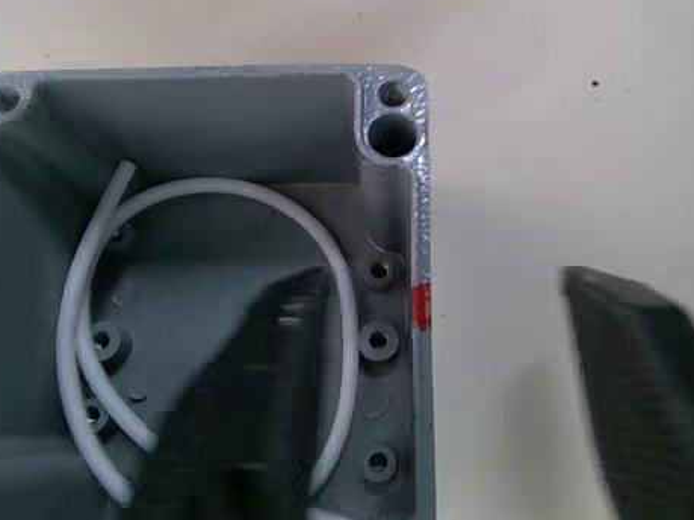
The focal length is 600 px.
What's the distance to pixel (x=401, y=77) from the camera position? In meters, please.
Approximately 0.090 m
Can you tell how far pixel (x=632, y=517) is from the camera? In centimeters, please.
Approximately 7.4 cm
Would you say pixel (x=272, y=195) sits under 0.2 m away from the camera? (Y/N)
Y
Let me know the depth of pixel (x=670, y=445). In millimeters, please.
Approximately 62 mm
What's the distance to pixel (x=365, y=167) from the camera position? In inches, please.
Approximately 3.6 in
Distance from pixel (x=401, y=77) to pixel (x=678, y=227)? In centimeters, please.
Approximately 7.7 cm
